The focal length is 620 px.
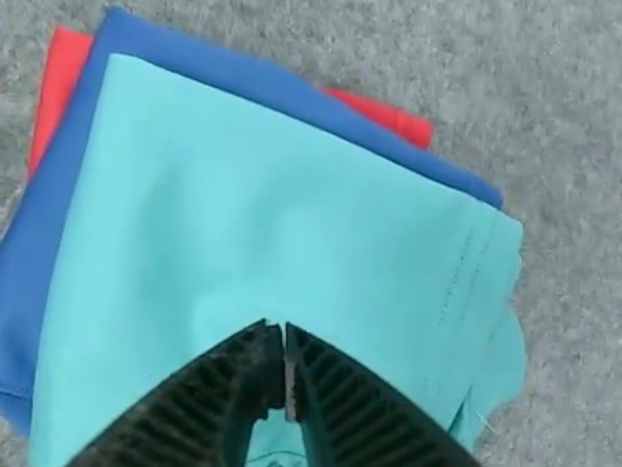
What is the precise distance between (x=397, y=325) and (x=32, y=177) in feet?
0.482

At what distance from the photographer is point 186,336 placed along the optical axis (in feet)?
0.712

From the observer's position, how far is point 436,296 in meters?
0.227

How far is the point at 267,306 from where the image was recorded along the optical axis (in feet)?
0.726

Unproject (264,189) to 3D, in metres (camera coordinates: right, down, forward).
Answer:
(-0.016, -0.015, 0.221)

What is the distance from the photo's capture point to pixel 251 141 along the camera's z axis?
22.0 cm

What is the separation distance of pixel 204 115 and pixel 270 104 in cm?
2.8

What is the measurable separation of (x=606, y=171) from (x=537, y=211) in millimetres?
53

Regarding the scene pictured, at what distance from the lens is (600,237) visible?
36.4cm

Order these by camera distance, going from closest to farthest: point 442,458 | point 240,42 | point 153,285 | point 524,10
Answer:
point 442,458 < point 153,285 < point 240,42 < point 524,10

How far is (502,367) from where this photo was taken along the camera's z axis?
0.779ft

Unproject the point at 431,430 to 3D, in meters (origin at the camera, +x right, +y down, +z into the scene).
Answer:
(0.019, 0.031, 0.098)

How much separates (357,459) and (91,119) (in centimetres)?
18.4

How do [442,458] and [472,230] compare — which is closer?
[442,458]

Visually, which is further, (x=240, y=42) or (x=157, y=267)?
(x=240, y=42)

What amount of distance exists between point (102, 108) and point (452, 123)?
0.610 ft

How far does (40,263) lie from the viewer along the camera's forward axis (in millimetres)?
228

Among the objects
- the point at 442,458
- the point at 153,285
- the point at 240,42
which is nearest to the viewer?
the point at 442,458

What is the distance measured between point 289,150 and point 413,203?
1.91 inches

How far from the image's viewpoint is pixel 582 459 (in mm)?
360

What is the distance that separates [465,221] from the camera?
22.8 cm

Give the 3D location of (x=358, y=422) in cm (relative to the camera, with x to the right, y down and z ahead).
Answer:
(0.8, 3.1, 10.1)

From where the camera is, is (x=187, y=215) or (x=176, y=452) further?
(x=187, y=215)
